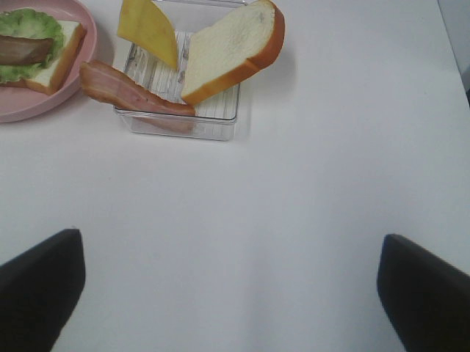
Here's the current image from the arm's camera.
Suppose the image is rotated so its right edge becomes the top edge. Would the sandwich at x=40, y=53 be below or above the yellow cheese slice at x=144, y=25?
below

A person faces the camera. To push the bread slice at x=229, y=50 toward the yellow cheese slice at x=144, y=25, which way should they slide it, their right or left?
right

Turning the photo upside down by flipping it top to bottom, on which side would the reddish-brown bacon strip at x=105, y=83 appear, left or right?
left

If the photo is revealed on screen with a downward wipe, which of the reddish-brown bacon strip or the yellow cheese slice at x=144, y=25 shows up first?
the yellow cheese slice

If we keep only the pixel columns to the right of the reddish-brown bacon strip's center, is the bread slice at x=229, y=50's center kept?
yes

Would you be wrong to say the sandwich is in neither the centre nor the right of the picture?
no

